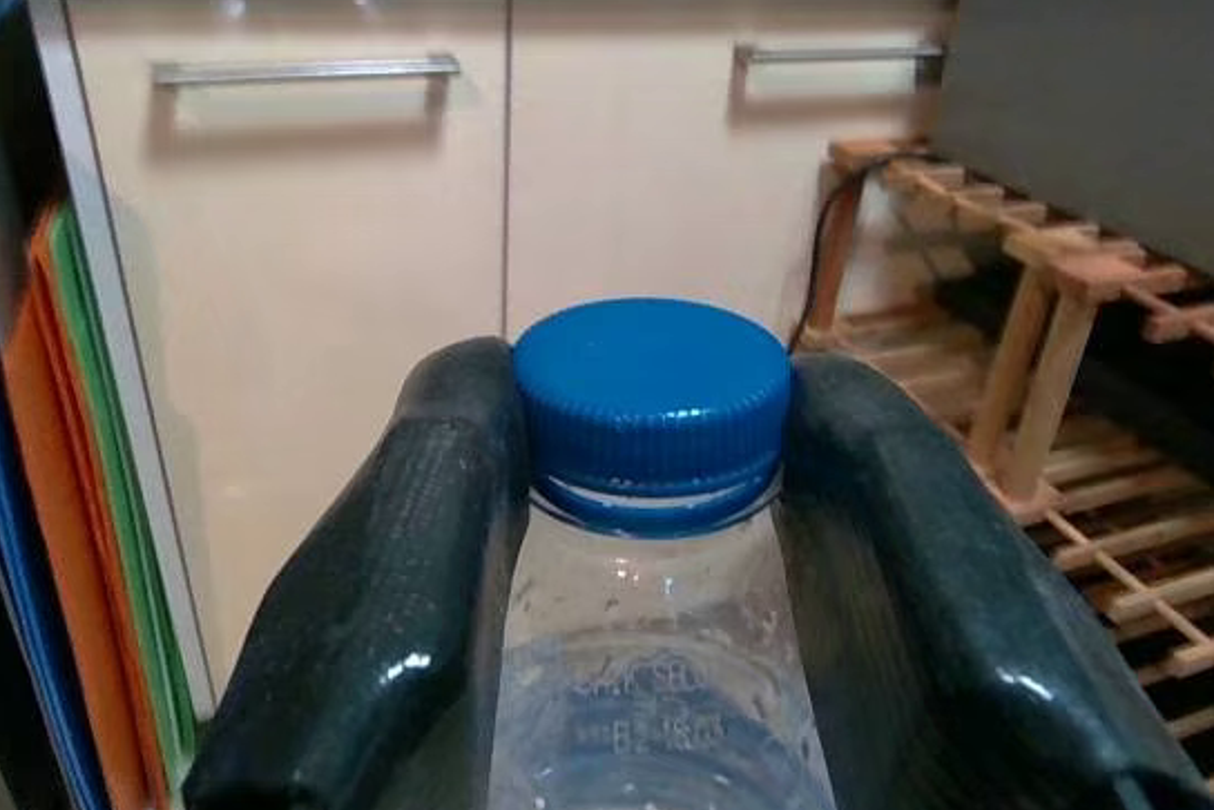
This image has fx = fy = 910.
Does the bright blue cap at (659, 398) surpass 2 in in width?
no
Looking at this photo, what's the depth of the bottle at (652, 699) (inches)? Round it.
4 in
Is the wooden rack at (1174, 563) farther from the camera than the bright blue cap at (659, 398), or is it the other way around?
the wooden rack
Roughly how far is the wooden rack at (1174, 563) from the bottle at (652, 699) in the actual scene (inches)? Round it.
27 in
